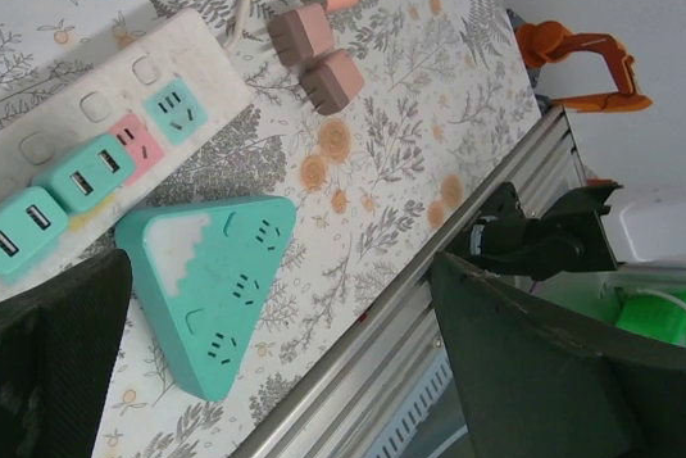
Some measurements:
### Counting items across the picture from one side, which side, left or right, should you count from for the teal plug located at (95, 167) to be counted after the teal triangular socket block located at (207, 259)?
right

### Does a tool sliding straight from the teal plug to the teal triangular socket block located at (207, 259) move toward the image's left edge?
no

